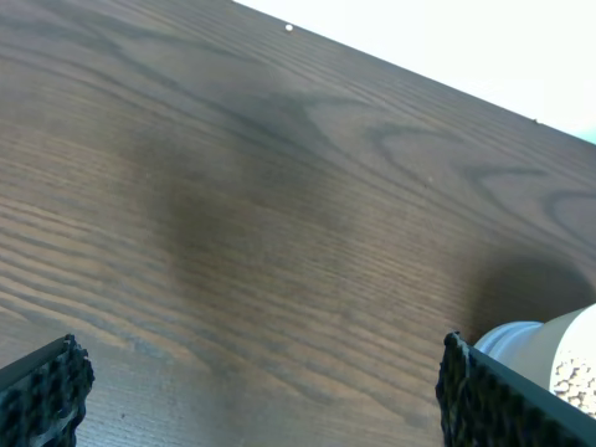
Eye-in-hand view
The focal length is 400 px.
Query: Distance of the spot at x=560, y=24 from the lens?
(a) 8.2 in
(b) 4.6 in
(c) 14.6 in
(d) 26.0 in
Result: (c) 14.6 in
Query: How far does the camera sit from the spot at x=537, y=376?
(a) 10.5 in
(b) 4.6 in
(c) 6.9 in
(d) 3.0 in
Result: (a) 10.5 in
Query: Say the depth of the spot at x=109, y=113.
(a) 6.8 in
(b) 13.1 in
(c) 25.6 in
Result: (b) 13.1 in
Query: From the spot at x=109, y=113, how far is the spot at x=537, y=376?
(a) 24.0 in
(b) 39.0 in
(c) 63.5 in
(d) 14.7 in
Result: (d) 14.7 in
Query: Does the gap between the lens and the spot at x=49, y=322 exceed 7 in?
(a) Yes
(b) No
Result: (a) Yes
